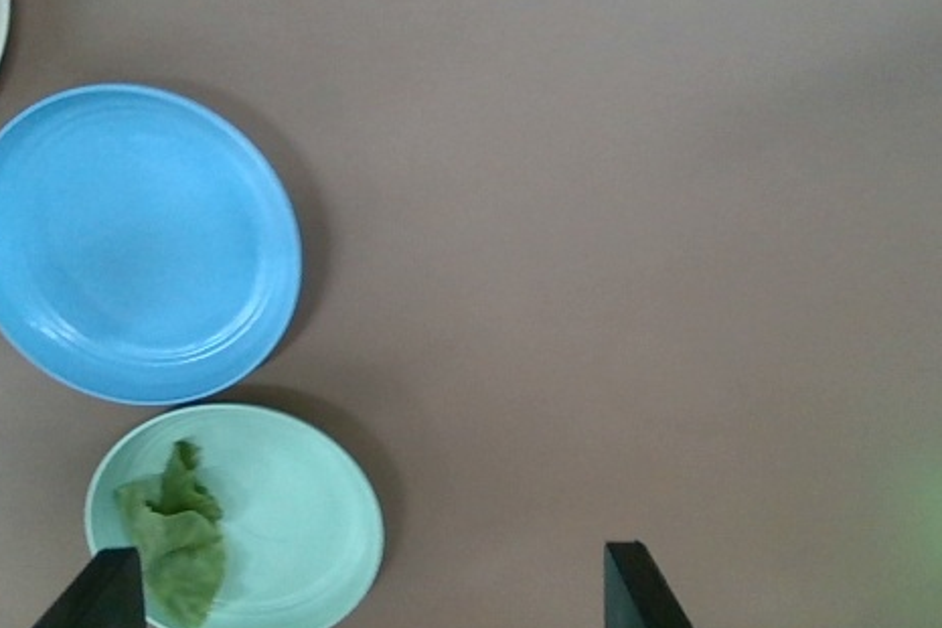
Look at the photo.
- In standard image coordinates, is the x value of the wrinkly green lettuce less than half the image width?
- Yes
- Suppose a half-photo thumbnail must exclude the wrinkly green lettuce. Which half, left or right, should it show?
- Right
